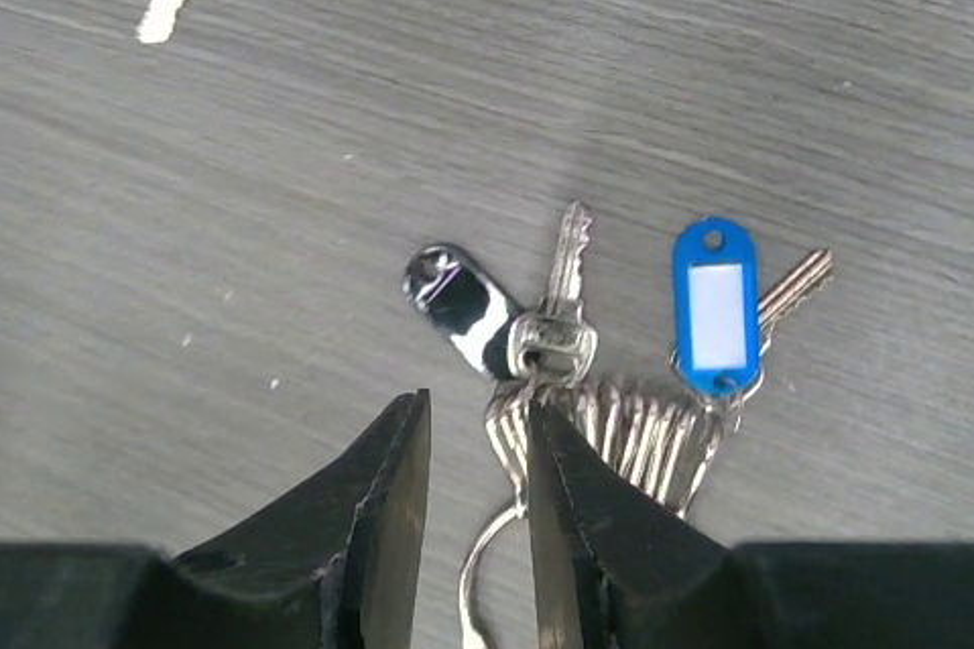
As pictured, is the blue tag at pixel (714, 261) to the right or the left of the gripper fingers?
right
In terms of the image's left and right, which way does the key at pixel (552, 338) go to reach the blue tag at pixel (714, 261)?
right
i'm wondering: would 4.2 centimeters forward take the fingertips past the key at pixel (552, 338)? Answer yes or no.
no
